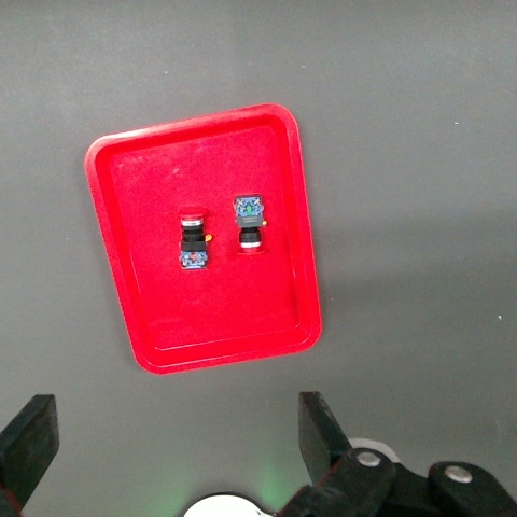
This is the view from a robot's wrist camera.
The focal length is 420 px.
Would the gripper have to move left or right to meet the red tray @ (247,307)? right
how far forward along the approach axis is the red tray @ (247,307) relative to the finger tips
Measure in mm. A rough figure will do. approx. 431 millimetres
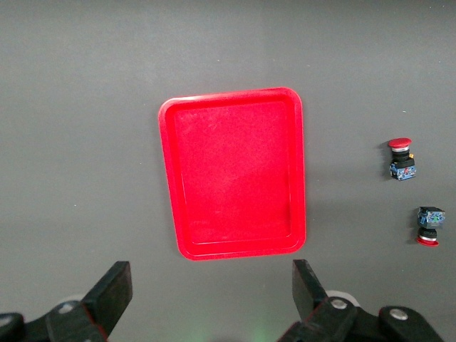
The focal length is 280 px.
Would the gripper have to move left or right to meet the red tray @ (233,149)? right
how far forward along the approach axis is the red tray @ (233,149) relative to the finger tips
Measure in mm. A rough figure will do. approx. 393 millimetres
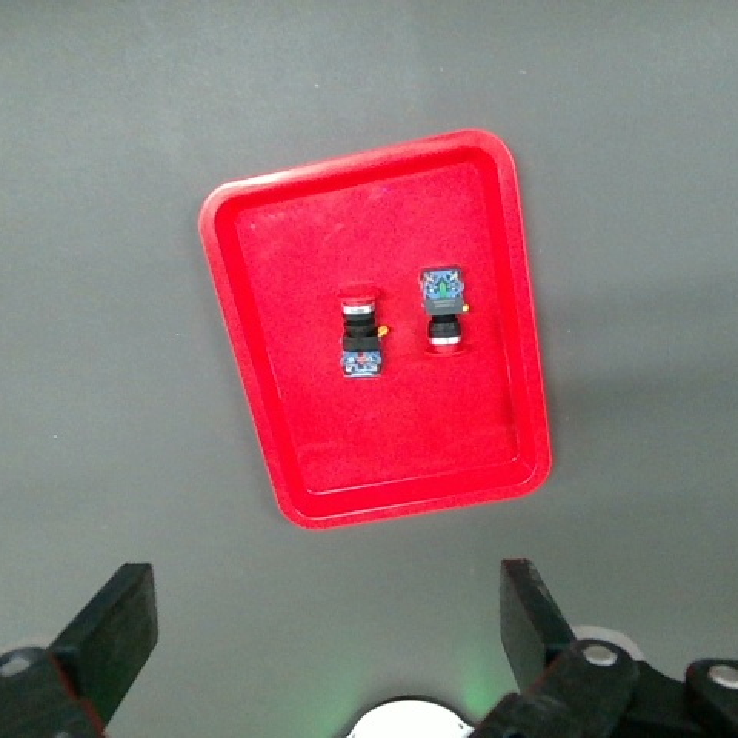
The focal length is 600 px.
Would the gripper have to move left or right to meet the red tray @ (443,431)? right
how far forward along the approach axis is the red tray @ (443,431) relative to the finger tips
Measure in mm. A rough figure will do. approx. 415 millimetres
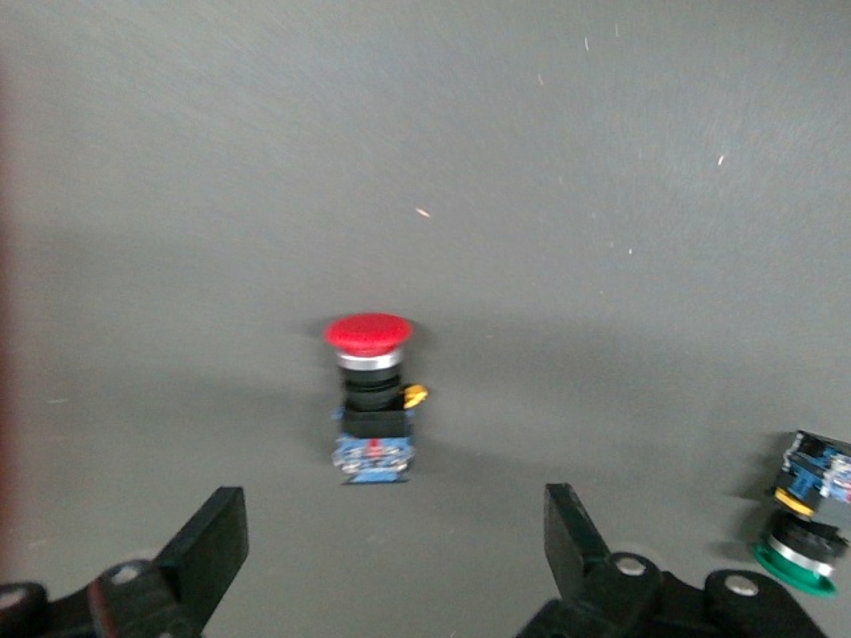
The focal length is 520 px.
Would the gripper have to move left or right to meet the red-capped button @ (374,332)? left
how far forward along the approach axis is the red-capped button @ (374,332) relative to the finger tips
Measure in mm. A rough figure will do. approx. 74 millimetres
